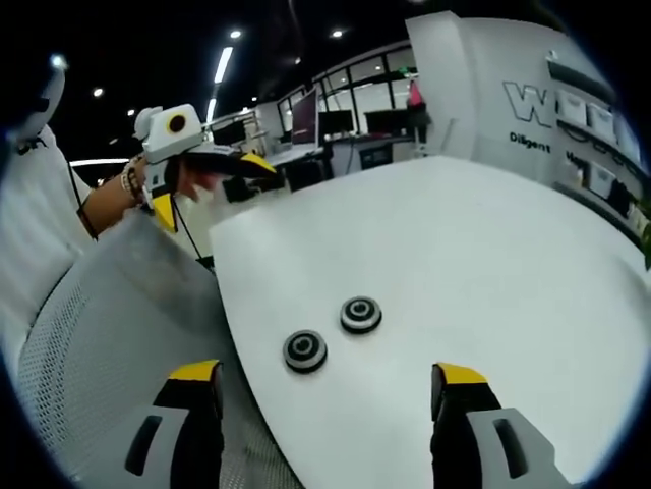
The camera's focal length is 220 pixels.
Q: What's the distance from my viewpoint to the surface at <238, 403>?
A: 0.165 metres
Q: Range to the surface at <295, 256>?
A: 0.352 metres
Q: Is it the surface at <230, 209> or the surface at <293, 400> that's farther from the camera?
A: the surface at <230, 209>
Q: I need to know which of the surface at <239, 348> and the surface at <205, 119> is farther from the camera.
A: the surface at <205, 119>
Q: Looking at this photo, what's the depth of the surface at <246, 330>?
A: 0.238 metres
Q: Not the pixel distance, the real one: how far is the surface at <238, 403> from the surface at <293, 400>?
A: 0.060 metres
